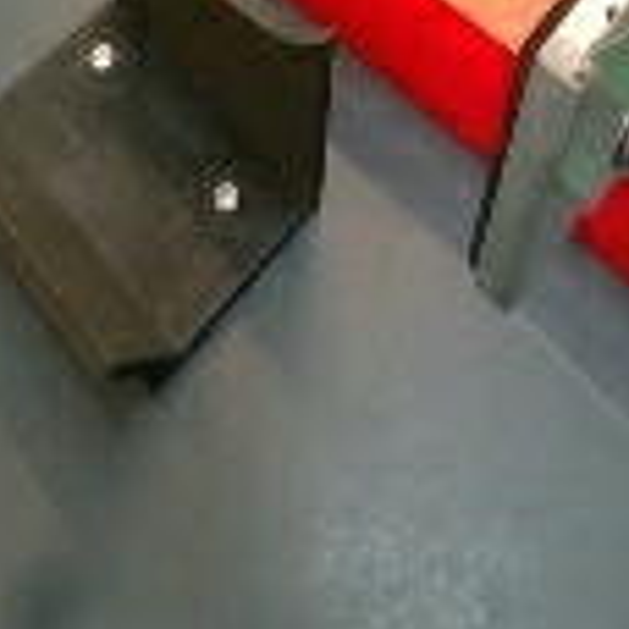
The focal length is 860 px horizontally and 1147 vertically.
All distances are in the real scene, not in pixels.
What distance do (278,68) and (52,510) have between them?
139mm

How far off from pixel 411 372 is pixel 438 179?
67 millimetres

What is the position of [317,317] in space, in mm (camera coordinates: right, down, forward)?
(1, 0, 327)

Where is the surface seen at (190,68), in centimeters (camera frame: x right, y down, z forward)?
(-5.2, -7.7, 35.2)

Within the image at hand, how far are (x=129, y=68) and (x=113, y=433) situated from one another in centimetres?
12.1

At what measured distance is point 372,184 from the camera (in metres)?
0.35

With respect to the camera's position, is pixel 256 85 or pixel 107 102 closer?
pixel 256 85

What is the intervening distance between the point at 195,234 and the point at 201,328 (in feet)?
0.10

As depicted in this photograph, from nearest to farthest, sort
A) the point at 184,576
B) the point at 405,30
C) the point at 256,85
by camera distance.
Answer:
the point at 184,576 < the point at 256,85 < the point at 405,30

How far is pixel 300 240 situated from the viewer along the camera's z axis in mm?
338

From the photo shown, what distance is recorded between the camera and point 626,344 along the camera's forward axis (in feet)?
1.08

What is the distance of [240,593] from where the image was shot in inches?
11.35

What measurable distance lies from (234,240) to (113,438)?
7.2cm

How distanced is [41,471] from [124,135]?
0.352 ft

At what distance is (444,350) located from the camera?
324 millimetres

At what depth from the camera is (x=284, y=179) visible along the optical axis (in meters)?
0.34

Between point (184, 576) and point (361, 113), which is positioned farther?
point (361, 113)

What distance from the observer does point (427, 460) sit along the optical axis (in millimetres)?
308

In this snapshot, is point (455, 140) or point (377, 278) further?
point (455, 140)

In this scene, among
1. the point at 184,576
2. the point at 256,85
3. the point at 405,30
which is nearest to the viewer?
the point at 184,576

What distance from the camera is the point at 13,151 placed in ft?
1.10

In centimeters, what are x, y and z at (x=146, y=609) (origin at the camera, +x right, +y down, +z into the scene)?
(-5.5, 7.1, 28.4)

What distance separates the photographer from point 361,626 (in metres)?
0.29
